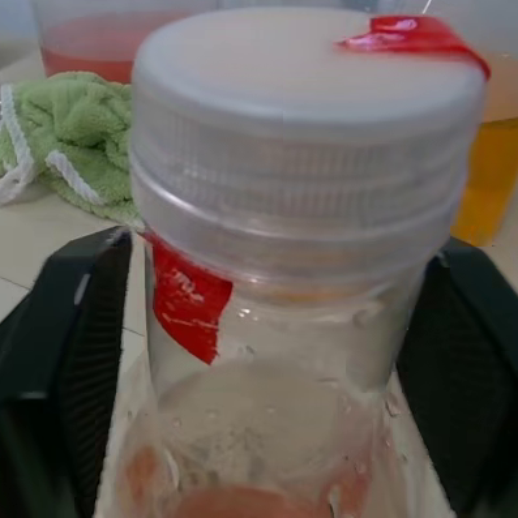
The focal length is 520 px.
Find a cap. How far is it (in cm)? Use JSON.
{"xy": [256, 175], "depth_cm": 5.4}
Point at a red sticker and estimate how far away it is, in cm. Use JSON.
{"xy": [192, 296], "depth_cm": 6.7}
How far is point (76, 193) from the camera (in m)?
0.35
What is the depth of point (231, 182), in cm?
5.5
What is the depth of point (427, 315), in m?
0.07
